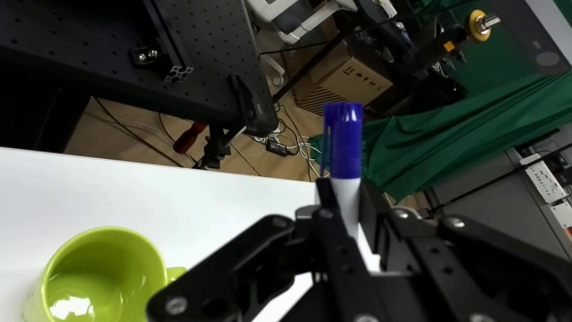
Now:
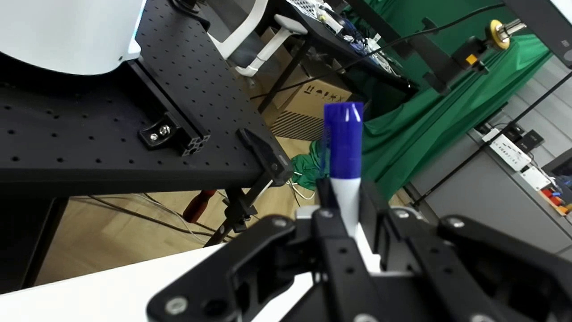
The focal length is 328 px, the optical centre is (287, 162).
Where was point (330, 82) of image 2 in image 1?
[373, 68]
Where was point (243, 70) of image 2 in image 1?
[285, 36]
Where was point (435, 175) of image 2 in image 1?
[459, 187]
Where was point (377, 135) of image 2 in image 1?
[408, 132]
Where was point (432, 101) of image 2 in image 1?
[473, 110]
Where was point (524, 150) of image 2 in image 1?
[562, 183]
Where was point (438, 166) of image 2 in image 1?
[465, 179]
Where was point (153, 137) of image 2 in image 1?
[141, 57]
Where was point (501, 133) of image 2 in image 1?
[541, 160]
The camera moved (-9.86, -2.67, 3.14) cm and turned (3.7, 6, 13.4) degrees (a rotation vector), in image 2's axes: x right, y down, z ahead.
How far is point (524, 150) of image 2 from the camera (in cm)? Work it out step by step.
In image 1: (562, 183)
Lens distortion: small
Without the rotation = (562, 183) rotated by (-3.7, -6, -13.4) degrees = (508, 146)
Shift in x = 508 - 524 = -16 px
Pixels from centre = 508 - 287 = 221 px
Depth = (focal length * move right - pixels from centre * move ahead) / shift = (328 * (-9.86) - 221 * 3.14) / (-16) = (-3234.08 - 693.94) / (-16) = -3928.02 / (-16) = 245.5 cm
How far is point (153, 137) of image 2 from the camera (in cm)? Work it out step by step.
In image 1: (141, 57)
Lens distortion: small
Without the rotation = (141, 57) rotated by (-3.7, -6, -13.4) degrees = (81, 116)
Shift in x = 81 - 153 = -72 px
Pixels from centre = 81 - 287 = -206 px
Depth = (focal length * move right - pixels from centre * move ahead) / shift = (328 * (-9.86) - (-206) * 3.14) / (-72) = (-3234.08 - (-646.84)) / (-72) = -2587.24 / (-72) = 35.9 cm
